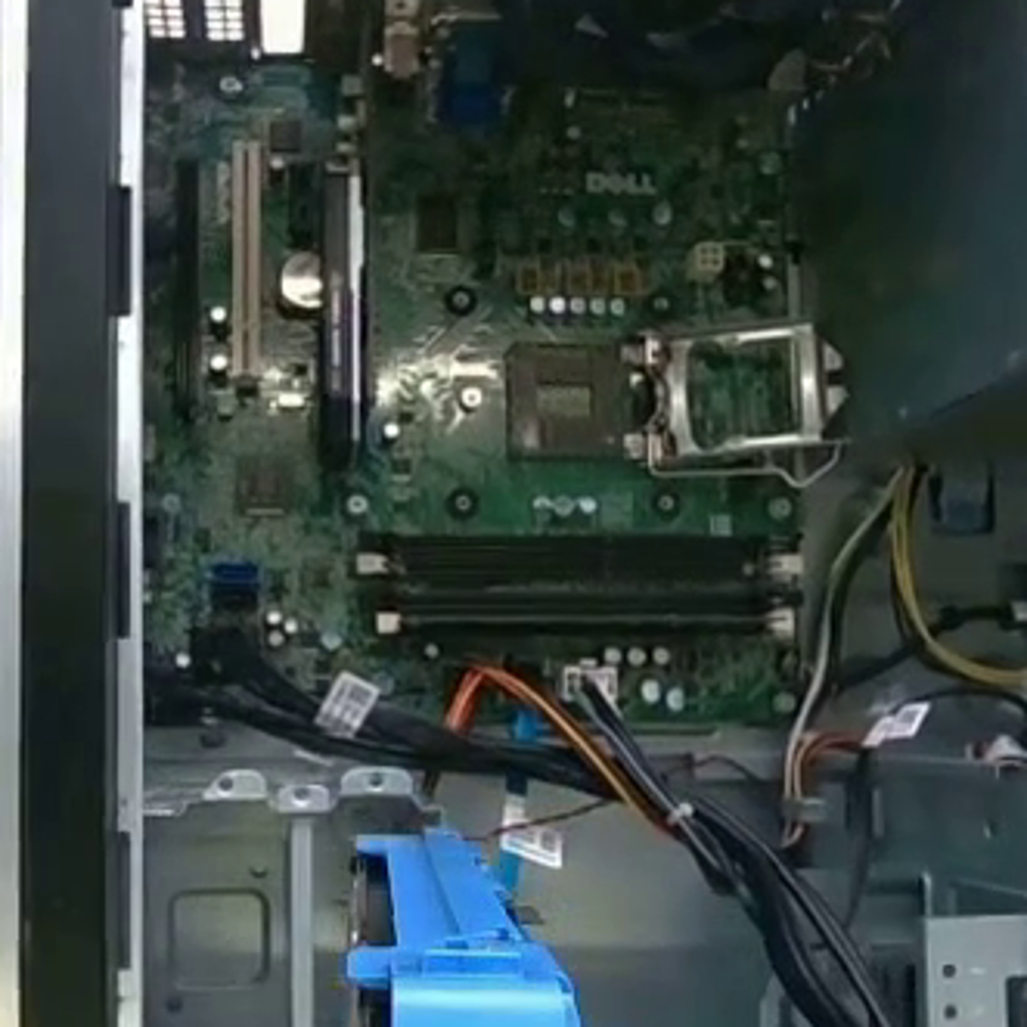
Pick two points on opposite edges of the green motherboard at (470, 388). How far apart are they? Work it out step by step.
Real size ~ 20.9 cm
Opposite edges: (459, 666), (482, 101)
Size in the image = sqrt((482 - 459)**2 + (666 - 101)**2) = 565 px
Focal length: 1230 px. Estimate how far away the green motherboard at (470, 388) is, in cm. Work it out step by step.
Depth = focal length * real size / size in the image = 1230 * 20.9 / 565 = 45.5 cm
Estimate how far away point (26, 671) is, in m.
0.276
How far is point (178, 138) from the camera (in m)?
0.446
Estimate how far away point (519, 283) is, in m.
0.448
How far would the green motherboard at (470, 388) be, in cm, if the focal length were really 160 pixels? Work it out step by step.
Depth = focal length * real size / size in the image = 160 * 20.9 / 565 = 5.9 cm
